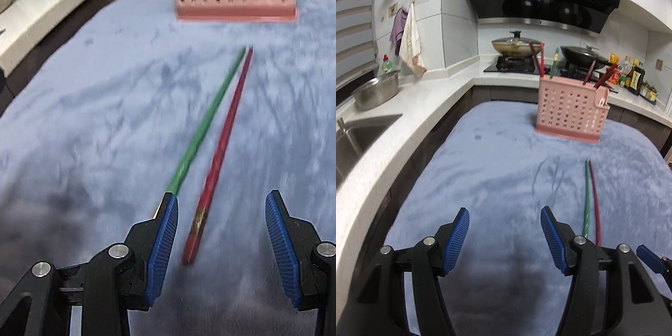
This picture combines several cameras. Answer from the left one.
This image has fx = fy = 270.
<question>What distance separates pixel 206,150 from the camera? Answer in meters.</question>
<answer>0.220 meters.</answer>
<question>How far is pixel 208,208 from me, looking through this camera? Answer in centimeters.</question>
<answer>19.2 centimeters.</answer>
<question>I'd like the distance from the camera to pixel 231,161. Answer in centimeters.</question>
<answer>20.8 centimeters.</answer>
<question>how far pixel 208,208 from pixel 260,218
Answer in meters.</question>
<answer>0.038 meters.</answer>
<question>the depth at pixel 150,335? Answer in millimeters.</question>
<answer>152 millimeters.</answer>
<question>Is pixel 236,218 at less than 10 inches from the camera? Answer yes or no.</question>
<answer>Yes.</answer>
